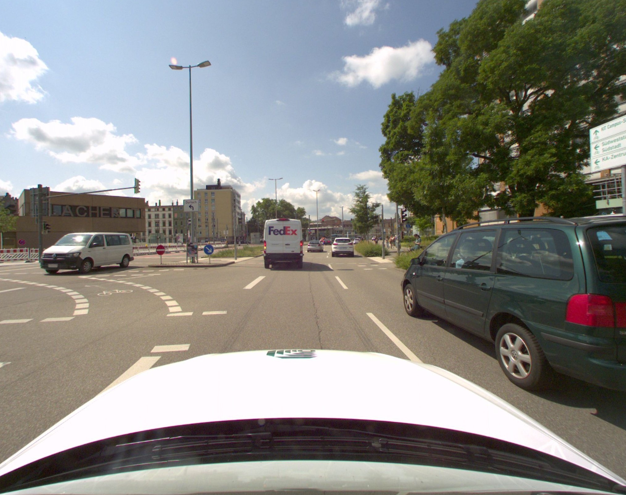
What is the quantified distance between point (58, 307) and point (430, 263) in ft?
25.9

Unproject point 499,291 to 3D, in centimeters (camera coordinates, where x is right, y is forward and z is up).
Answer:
(203, 350, -47)

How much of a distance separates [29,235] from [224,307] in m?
38.0

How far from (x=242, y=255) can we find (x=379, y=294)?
19023 mm

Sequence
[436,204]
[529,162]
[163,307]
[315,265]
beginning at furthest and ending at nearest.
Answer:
1. [529,162]
2. [315,265]
3. [436,204]
4. [163,307]

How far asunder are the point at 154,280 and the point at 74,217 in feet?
108

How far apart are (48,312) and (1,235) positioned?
3600 cm

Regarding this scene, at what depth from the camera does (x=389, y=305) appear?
23.2 feet

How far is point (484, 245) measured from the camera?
455cm

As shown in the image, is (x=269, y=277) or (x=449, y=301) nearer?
(x=449, y=301)

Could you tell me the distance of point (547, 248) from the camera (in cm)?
328

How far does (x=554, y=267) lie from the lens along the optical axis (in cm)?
319

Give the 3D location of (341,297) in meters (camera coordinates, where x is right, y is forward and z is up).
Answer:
(0.68, 7.97, -1.27)

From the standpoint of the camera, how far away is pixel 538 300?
2998 millimetres

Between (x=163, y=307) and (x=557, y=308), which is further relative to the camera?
(x=163, y=307)

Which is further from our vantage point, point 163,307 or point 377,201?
point 377,201

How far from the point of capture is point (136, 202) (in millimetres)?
38978

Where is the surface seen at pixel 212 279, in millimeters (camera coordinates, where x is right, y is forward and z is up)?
(-3863, 11056, -1208)

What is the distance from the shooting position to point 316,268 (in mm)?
15782

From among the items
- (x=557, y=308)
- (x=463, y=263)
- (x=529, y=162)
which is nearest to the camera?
(x=557, y=308)

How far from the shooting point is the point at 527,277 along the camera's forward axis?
319 centimetres

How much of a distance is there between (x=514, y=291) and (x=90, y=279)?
13497 millimetres

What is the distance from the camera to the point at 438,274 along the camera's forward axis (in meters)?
4.87
